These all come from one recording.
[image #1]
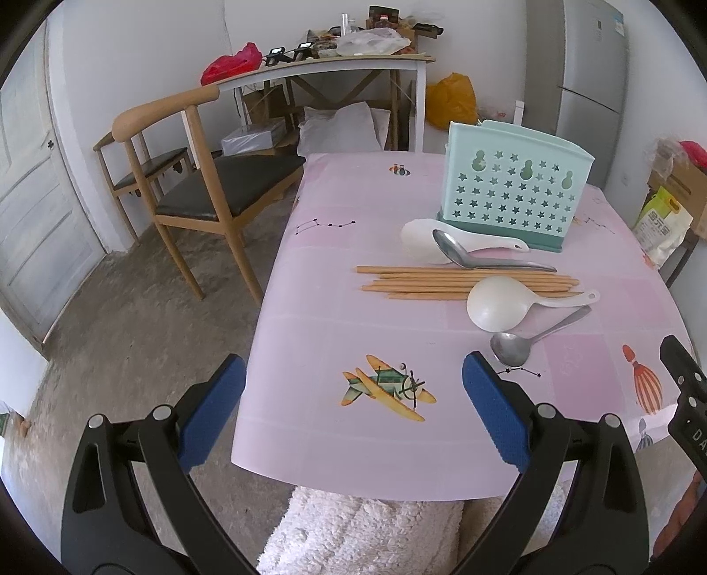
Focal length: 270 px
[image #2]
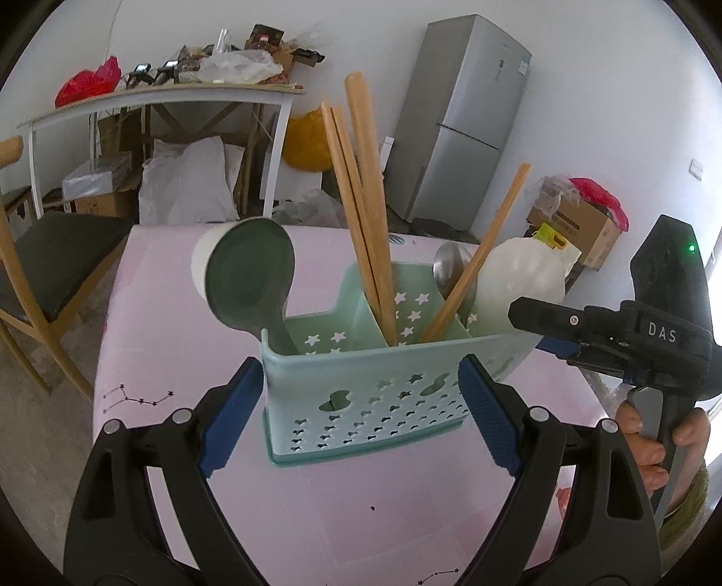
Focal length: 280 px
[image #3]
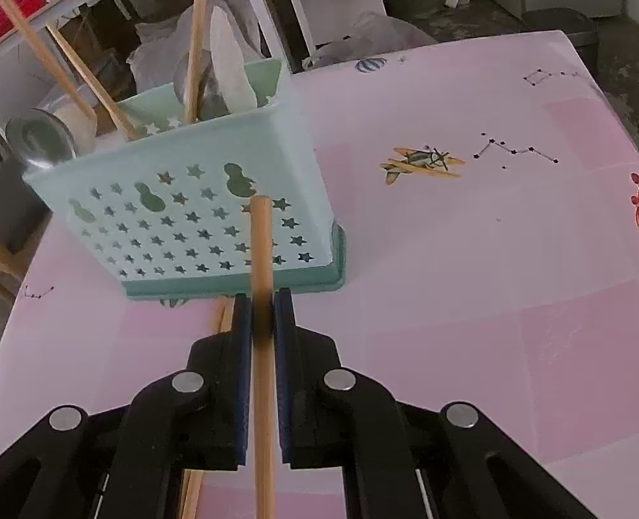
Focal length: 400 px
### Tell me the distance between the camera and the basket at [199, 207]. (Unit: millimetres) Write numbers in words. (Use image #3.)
Two hundred twenty millimetres

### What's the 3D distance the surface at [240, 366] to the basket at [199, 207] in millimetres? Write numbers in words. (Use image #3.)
One hundred fifty-two millimetres

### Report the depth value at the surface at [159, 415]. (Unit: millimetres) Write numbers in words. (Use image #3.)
Sixty-nine millimetres

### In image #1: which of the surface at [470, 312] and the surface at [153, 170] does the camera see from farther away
The surface at [153, 170]

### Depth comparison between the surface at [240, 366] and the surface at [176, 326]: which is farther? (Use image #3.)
The surface at [176, 326]

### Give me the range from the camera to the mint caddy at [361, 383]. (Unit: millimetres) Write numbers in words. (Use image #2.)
One hundred twenty millimetres

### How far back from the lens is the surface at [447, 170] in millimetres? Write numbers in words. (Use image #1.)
Two hundred seventy-five millimetres

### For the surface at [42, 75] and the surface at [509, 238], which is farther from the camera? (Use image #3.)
The surface at [42, 75]

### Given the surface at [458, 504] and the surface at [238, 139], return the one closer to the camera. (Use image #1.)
The surface at [458, 504]

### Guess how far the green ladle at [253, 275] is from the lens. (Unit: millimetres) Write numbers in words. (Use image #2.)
One hundred nine millimetres

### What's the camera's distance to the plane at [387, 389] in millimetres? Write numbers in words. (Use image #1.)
One hundred ninety-three millimetres

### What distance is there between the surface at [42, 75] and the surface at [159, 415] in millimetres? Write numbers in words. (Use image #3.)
Two thousand four hundred fifty-six millimetres

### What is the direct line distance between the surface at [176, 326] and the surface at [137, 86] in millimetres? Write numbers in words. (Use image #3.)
One thousand two hundred seventy-four millimetres

